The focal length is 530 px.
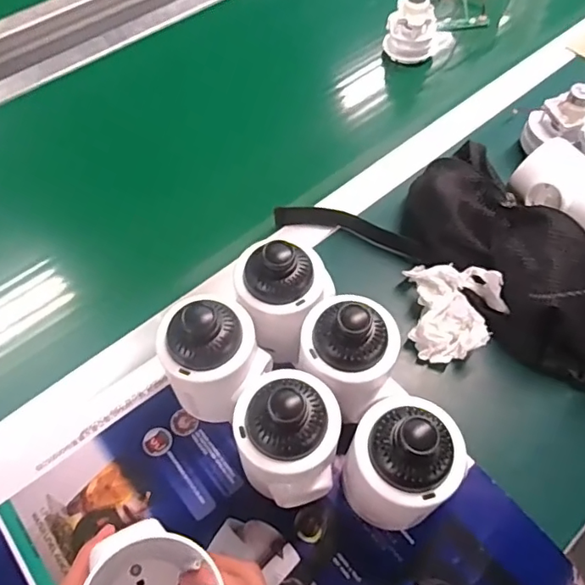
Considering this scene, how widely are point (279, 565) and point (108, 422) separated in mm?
188

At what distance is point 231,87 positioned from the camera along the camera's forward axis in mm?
780

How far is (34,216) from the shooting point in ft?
2.160

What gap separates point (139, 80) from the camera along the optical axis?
0.700 m

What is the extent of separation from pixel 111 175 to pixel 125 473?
1.389 feet

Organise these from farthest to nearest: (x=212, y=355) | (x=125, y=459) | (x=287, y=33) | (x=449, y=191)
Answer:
1. (x=287, y=33)
2. (x=449, y=191)
3. (x=125, y=459)
4. (x=212, y=355)

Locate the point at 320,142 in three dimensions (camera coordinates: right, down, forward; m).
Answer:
(0.045, -0.240, 0.846)

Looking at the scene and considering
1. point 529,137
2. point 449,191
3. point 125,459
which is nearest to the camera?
point 125,459

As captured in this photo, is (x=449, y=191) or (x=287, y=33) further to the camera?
(x=287, y=33)

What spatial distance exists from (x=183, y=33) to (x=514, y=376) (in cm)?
61.6

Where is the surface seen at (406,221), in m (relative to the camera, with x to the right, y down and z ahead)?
(0.121, -0.075, 0.564)

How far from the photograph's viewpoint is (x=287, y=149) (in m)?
0.838

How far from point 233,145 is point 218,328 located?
1.602 feet

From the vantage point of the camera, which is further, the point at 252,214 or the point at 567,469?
the point at 252,214

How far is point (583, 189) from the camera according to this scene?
510 mm

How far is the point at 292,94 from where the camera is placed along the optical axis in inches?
32.35

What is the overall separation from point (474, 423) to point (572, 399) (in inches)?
3.53

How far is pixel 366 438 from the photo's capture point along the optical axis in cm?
36.3

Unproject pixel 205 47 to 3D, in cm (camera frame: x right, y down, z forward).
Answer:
(-12.2, -34.5, 74.6)

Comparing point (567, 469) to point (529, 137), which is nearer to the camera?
point (567, 469)

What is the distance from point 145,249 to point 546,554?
610 millimetres

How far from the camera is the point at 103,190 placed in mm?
712

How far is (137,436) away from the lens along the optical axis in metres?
0.456
